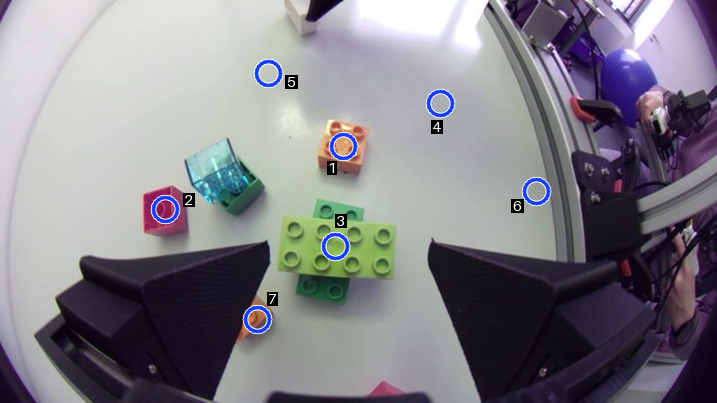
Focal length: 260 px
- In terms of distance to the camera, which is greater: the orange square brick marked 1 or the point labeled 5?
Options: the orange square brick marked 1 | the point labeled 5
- the point labeled 5
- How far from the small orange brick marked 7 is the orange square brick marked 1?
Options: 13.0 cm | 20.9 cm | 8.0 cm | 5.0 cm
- 13.0 cm
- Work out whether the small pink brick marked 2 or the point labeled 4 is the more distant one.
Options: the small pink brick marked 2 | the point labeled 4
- the point labeled 4
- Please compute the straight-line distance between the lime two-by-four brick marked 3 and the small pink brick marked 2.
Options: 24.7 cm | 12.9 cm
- 12.9 cm
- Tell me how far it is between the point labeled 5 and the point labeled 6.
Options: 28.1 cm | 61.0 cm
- 28.1 cm
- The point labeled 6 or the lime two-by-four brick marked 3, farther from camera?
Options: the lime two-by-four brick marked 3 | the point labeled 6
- the point labeled 6
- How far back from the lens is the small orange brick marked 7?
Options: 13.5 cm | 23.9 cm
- 13.5 cm
